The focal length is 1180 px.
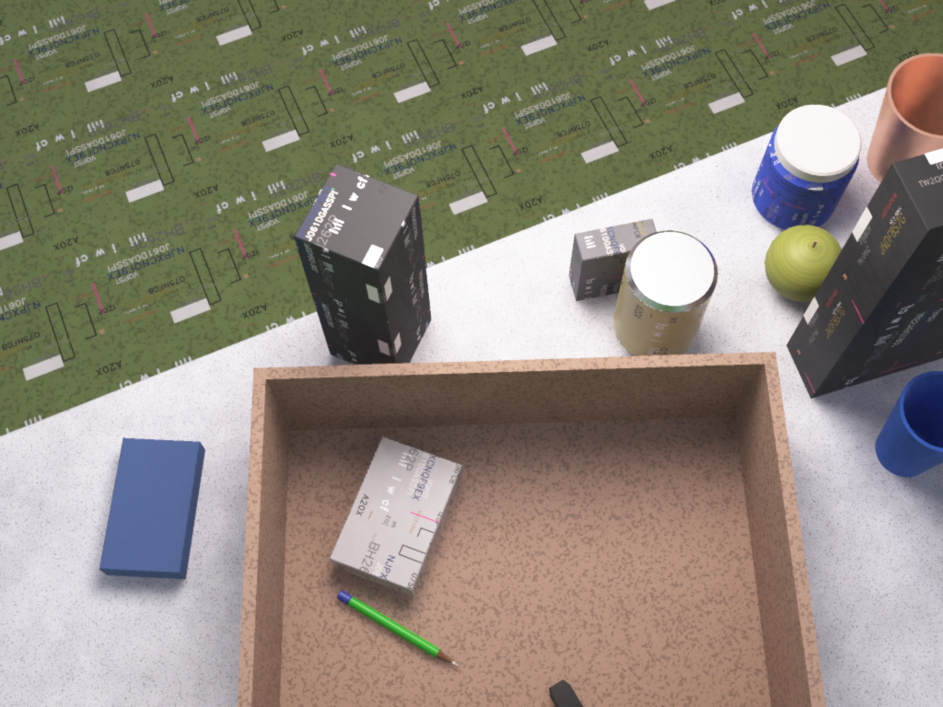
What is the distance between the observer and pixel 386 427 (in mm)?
1007

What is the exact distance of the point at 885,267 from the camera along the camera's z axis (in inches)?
32.05

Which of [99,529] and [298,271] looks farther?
[298,271]

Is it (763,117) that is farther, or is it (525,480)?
(763,117)

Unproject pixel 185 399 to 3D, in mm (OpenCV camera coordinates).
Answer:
(-248, 40, 1023)

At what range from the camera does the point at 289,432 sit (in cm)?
100.7

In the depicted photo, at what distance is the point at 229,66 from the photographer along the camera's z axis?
1.998 metres

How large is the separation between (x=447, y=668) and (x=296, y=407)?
0.240 metres

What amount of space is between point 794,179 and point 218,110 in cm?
120.9

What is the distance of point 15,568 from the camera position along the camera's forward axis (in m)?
0.966

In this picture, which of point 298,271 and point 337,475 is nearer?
point 337,475

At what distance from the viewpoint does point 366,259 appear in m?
0.833

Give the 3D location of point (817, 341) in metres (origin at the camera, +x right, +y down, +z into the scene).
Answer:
(0.283, -0.009, 0.966)

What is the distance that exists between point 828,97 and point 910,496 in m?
1.142

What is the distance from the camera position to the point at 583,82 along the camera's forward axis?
1.976 meters

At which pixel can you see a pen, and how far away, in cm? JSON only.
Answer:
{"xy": [393, 627], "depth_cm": 93.3}

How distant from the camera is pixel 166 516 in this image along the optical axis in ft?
3.144

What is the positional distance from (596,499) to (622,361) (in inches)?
5.50
